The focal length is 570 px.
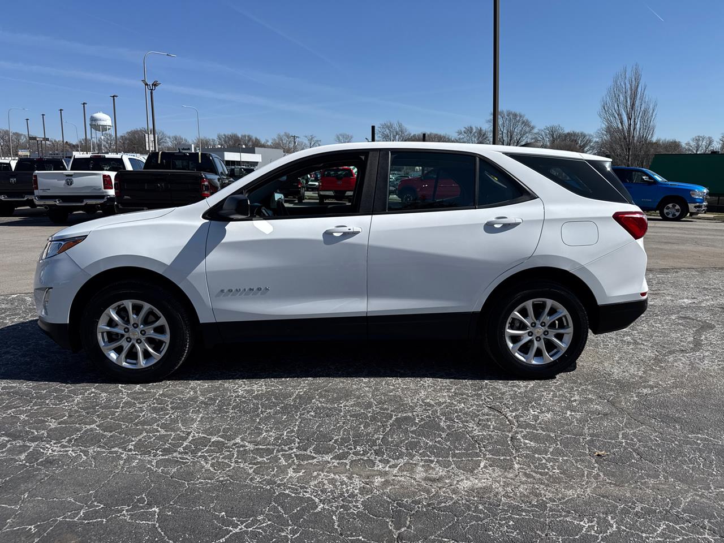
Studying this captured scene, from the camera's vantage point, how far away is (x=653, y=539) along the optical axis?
101 inches

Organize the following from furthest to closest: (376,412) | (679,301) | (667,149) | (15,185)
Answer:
1. (667,149)
2. (15,185)
3. (679,301)
4. (376,412)

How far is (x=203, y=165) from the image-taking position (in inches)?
637

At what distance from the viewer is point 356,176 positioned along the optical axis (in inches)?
173

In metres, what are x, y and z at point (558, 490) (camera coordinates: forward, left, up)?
(2.95, -1.02, -1.13)

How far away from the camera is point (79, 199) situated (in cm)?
1546

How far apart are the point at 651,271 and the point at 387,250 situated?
272 inches

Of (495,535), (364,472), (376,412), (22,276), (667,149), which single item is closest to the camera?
(495,535)

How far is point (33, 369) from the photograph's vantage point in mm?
4695

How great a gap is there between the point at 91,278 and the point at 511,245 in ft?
10.3

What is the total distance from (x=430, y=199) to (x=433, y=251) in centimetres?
44

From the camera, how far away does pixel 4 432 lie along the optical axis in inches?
141

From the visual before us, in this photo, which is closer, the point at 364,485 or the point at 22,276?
the point at 364,485

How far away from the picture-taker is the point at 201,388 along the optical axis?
4.30 metres

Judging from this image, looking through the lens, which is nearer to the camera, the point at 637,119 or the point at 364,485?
the point at 364,485

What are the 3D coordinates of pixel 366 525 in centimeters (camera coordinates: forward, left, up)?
(266, -2, -119)

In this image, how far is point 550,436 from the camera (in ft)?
11.7

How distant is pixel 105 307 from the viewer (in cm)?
425

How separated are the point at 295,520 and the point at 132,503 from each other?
838 mm

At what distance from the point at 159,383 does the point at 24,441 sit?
1.09 metres

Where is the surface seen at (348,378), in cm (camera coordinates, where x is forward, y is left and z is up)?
(451, 11, -85)

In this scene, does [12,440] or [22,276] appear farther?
[22,276]

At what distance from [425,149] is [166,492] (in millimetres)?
3023
